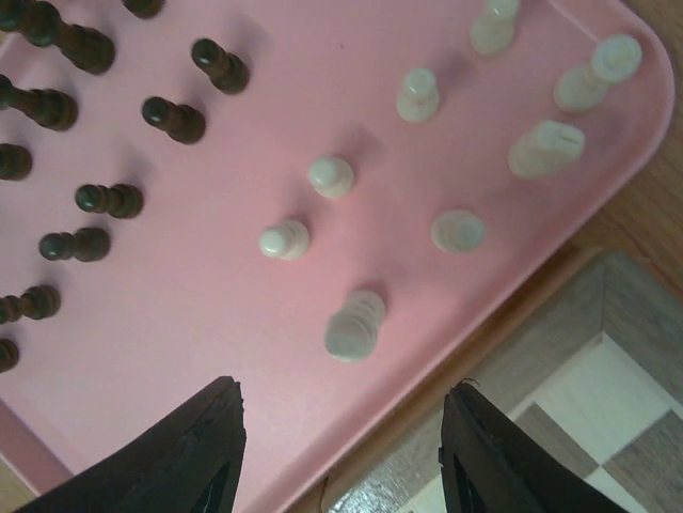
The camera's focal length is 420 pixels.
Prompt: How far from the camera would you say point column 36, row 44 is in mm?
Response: About 152 mm.

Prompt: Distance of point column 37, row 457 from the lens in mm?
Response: 197 mm or so.

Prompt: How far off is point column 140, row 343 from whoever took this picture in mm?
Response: The camera is 189 mm from point column 140, row 343.

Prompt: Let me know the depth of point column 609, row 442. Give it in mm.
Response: Roughly 141 mm from the viewpoint.

